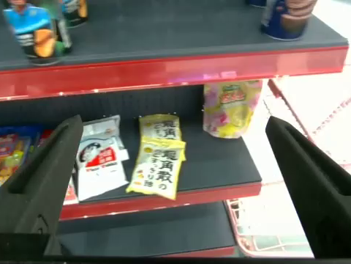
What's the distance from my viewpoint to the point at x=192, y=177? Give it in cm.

69.1

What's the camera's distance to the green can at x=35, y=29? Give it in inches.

11.0

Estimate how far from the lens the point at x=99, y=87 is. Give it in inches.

13.2

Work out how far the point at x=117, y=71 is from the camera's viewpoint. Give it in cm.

33.2

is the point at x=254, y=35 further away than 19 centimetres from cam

yes

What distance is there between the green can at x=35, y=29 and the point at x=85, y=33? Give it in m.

0.103

